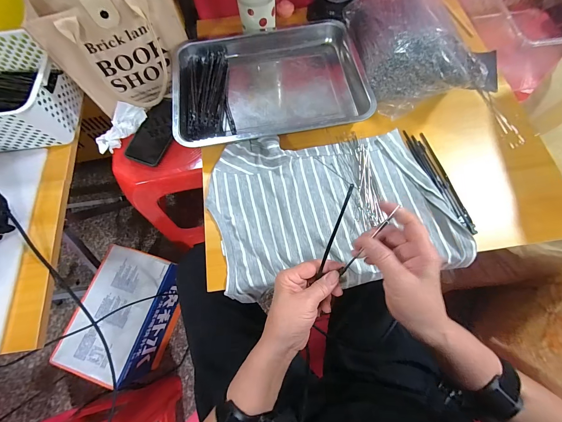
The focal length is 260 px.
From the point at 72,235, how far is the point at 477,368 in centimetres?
90.8

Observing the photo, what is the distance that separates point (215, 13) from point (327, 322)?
28.28 inches

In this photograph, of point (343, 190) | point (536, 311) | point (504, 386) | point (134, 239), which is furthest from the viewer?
point (134, 239)

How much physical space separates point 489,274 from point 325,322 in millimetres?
447

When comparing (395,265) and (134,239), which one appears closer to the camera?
(395,265)

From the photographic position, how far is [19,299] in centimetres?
43.7

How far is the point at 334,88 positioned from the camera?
494 millimetres

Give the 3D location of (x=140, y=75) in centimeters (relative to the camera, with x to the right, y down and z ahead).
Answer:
(-28.3, -27.3, 51.8)

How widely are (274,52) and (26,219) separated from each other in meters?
0.580

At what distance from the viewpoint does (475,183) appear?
445 millimetres

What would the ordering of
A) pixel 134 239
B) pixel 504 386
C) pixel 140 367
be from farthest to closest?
1. pixel 134 239
2. pixel 140 367
3. pixel 504 386

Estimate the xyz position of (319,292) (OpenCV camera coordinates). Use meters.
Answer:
(0.046, 0.099, 0.309)

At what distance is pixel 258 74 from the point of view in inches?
20.58

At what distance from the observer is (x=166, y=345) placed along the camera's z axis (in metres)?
0.839

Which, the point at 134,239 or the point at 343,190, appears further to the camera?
the point at 134,239

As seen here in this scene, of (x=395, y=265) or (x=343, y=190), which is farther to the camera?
(x=343, y=190)

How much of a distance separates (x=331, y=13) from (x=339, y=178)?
15.47 inches

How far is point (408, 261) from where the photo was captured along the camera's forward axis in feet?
0.923

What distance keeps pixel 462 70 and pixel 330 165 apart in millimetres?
243

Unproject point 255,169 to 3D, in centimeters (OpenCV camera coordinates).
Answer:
(-4.4, -7.1, 44.0)

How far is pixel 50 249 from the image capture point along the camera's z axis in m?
0.457

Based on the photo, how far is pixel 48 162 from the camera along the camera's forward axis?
0.518m

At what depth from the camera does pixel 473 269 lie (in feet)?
2.184
